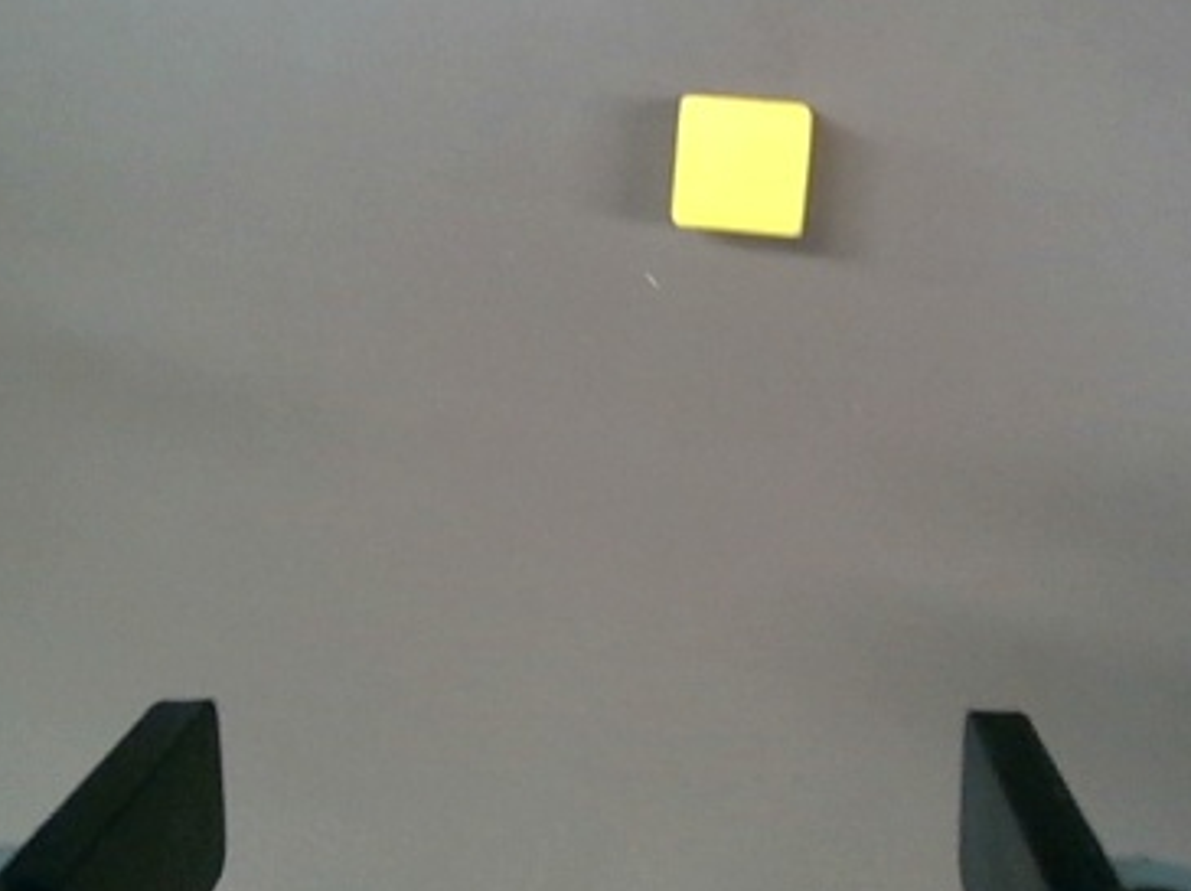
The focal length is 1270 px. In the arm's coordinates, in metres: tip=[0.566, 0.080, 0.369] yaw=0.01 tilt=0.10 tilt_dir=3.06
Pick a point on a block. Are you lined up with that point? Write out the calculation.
Block: pixel (739, 164)
Where the gripper would land: (741, 329)
Offset right in the picture: about 0.003 m
Offset up in the picture: about 0.069 m
Picture right, in the arm's axes = (cos(yaw), sin(yaw)) = (cos(0.01), sin(0.01)) = (1.000, 0.010)
Picture up, in the arm's axes = (-sin(yaw), cos(yaw)) = (-0.010, 1.000)
Move = offset right * picture right + offset up * picture up = 0.003 * (1.000, 0.010) + 0.069 * (-0.010, 1.000) = (0.002, 0.069) m
New position = tip + move = (0.566, 0.080) + (0.002, 0.069) = (0.568, 0.149) m
Distance to move = sqrt(0.002^2 + 0.069^2) = 0.069 m
Lined up (within 0.02 m)? 0.069 >= 0.02, so no
